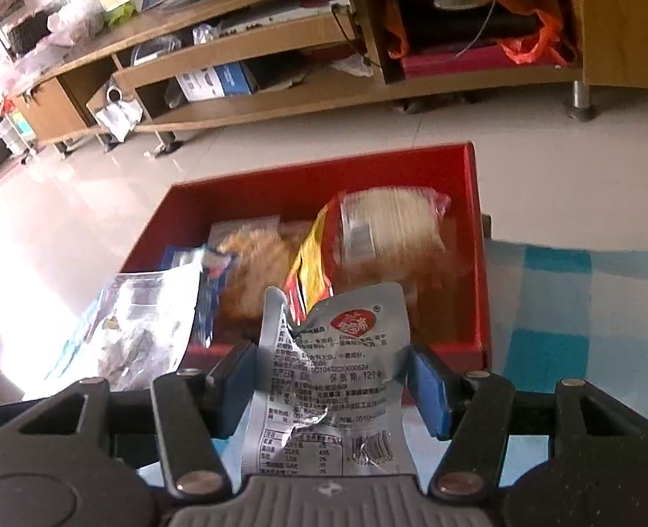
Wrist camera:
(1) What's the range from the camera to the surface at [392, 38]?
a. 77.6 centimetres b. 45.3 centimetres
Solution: a
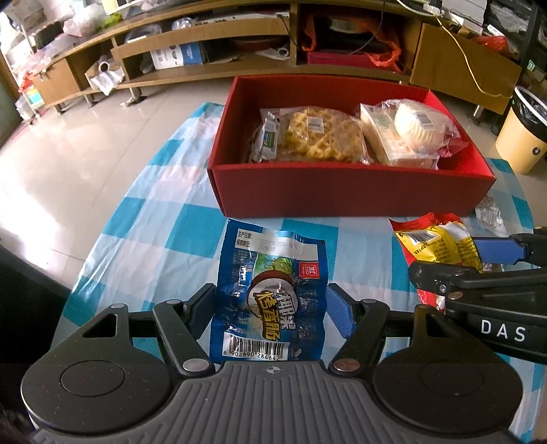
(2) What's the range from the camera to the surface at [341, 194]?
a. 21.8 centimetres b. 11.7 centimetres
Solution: a
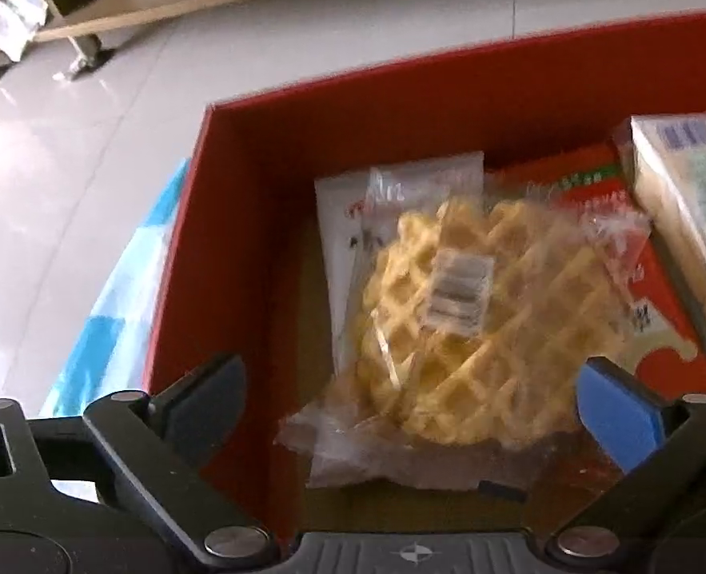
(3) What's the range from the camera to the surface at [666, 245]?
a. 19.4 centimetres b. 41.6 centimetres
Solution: a
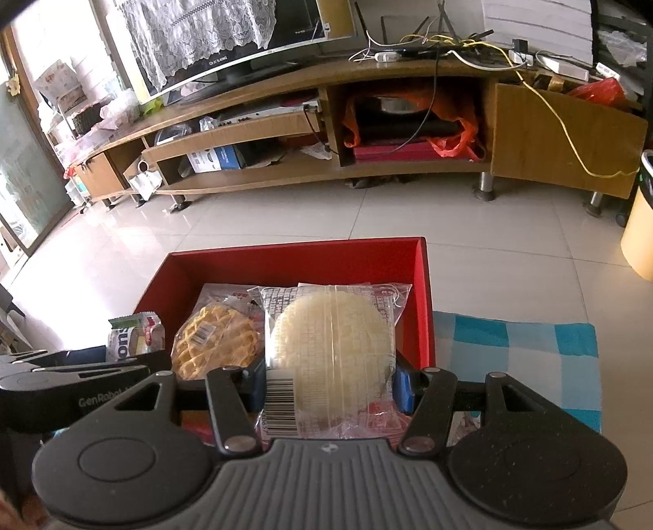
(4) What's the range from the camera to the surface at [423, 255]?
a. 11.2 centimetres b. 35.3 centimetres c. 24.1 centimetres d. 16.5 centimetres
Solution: c
